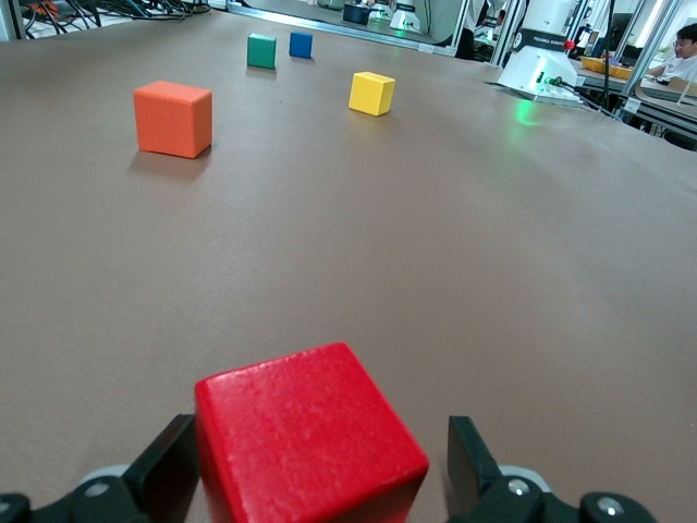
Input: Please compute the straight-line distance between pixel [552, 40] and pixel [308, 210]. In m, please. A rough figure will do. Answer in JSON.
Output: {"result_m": 1.05}
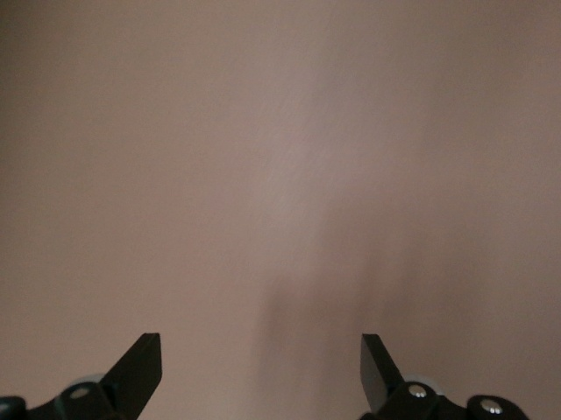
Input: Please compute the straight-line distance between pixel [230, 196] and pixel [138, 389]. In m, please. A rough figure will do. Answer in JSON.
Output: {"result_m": 0.19}
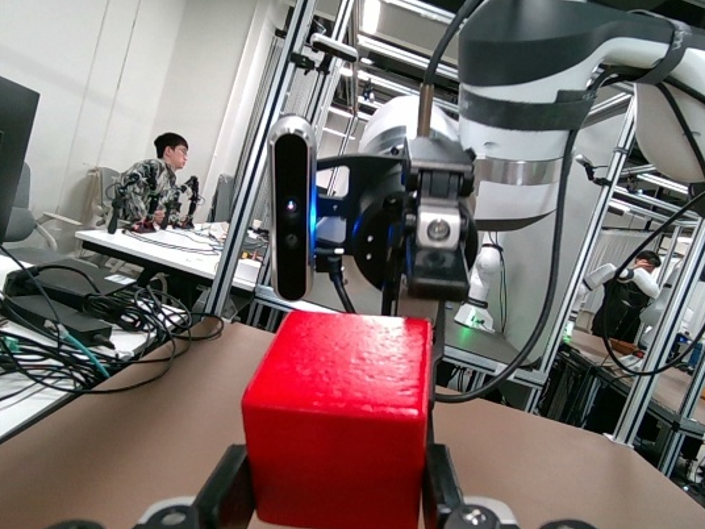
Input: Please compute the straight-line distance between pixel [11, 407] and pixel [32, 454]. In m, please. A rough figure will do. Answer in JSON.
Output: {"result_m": 0.12}
